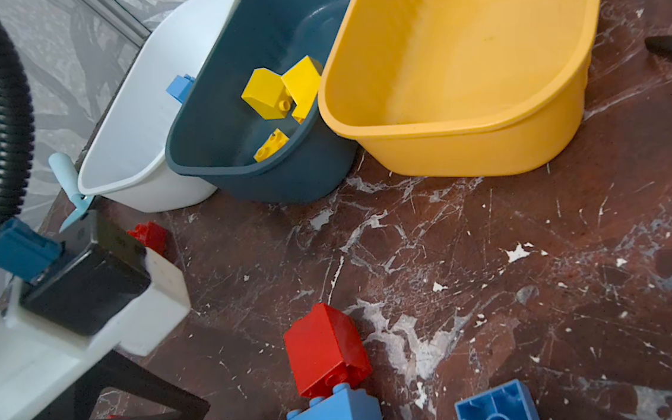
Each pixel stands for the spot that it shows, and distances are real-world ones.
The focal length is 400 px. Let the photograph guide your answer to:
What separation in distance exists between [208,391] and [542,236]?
10.05 inches

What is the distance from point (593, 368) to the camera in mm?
163

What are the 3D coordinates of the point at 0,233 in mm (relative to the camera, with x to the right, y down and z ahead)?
(-106, 8, 153)

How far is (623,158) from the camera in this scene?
195 mm

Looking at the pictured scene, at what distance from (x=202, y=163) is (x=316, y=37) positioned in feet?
0.563

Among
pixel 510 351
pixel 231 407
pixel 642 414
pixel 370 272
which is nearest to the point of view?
pixel 642 414

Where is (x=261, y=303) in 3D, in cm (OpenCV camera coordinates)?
(-5.3, 6.7, 31.7)

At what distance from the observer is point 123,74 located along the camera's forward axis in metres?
0.853

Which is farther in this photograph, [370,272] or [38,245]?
[370,272]

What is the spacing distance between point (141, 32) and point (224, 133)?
57.4cm

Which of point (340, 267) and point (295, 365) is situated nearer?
point (295, 365)

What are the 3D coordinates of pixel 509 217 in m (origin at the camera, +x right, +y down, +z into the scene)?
(0.102, 0.005, 0.221)

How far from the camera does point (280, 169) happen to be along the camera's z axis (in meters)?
0.281

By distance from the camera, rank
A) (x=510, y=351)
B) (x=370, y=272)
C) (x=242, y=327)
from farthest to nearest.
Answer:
(x=242, y=327) → (x=370, y=272) → (x=510, y=351)

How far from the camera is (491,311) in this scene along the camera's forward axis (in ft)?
0.670

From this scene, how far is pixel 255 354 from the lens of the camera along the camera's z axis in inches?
11.68

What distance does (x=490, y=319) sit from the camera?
203 mm

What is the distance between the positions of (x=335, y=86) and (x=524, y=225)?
0.480 ft

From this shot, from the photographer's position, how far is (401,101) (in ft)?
1.020

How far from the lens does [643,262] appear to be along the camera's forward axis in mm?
168

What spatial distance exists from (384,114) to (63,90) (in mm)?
688

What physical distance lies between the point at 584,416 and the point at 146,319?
18.8 centimetres

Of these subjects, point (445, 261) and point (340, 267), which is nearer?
point (445, 261)
